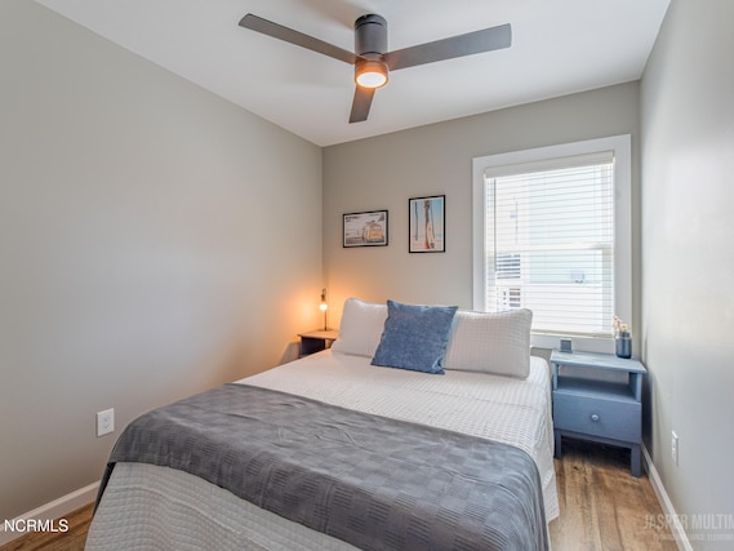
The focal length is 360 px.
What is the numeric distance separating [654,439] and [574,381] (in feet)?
1.83

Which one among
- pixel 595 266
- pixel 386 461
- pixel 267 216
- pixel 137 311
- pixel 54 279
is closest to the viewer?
pixel 386 461

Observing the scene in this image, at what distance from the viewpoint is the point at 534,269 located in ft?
9.33

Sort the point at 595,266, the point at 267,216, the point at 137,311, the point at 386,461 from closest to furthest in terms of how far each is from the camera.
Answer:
1. the point at 386,461
2. the point at 137,311
3. the point at 595,266
4. the point at 267,216

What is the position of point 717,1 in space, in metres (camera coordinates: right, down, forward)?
(1.22, -0.95, 1.25)

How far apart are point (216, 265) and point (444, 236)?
74.8 inches

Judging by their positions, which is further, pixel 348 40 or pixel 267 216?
pixel 267 216

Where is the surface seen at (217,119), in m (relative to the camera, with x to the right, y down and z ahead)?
(-1.12, -1.17, 2.69)

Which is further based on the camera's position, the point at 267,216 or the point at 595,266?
the point at 267,216

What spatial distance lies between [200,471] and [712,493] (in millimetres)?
1805

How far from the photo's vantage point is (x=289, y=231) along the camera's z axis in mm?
3400

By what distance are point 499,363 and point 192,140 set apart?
8.30 ft

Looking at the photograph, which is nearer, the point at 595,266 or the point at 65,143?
the point at 65,143

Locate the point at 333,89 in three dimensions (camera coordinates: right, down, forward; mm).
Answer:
(-244, -1357, 2615)

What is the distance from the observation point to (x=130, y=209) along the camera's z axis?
2.15 metres

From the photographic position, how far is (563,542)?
64.5 inches

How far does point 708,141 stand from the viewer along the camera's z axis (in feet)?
4.34

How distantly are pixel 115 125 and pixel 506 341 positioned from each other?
2.64m

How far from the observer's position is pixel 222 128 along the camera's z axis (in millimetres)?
2730

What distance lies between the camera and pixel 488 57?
7.29 ft

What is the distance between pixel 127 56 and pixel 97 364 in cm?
181

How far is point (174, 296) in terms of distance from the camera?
2.40m

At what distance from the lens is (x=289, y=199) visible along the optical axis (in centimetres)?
341
